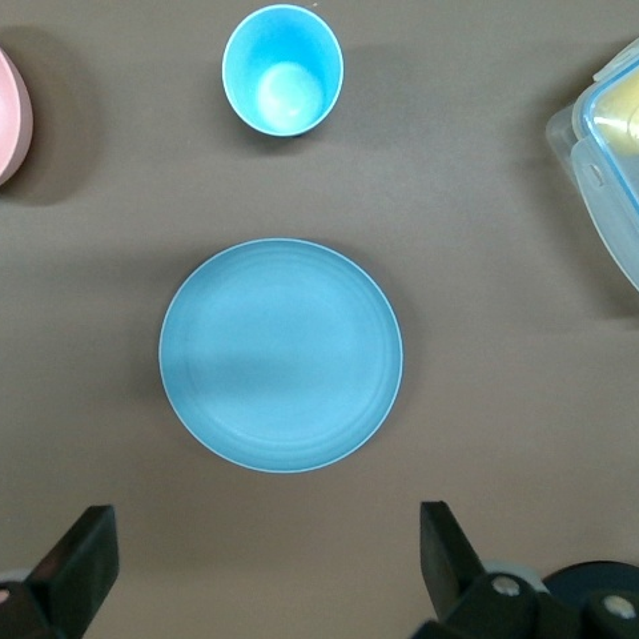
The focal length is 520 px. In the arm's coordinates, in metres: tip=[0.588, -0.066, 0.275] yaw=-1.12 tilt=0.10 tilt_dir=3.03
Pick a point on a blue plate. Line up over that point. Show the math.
Blue plate: pixel (281, 338)
Going straight down, the gripper lands at: (305, 325)
Gap right in the picture ≈ -0.020 m
Gap up in the picture ≈ -0.011 m
Picture right, in the arm's axes = (cos(yaw), sin(yaw)) = (cos(-1.12), sin(-1.12)) = (0.436, -0.900)
Picture up, in the arm's axes = (-sin(yaw), cos(yaw)) = (0.900, 0.436)
Move = gap right × picture right + gap up × picture up = -0.020 × (0.436, -0.900) + (-0.011) × (0.900, 0.436) = (-0.019, 0.013) m
Target = tip + move = (0.588, -0.066) + (-0.019, 0.013) = (0.569, -0.053) m
Distance to move = √((-0.019)² + 0.013²) = 0.023 m
Lined up already (within 0.02 m)? 0.023 ≥ 0.02, so no
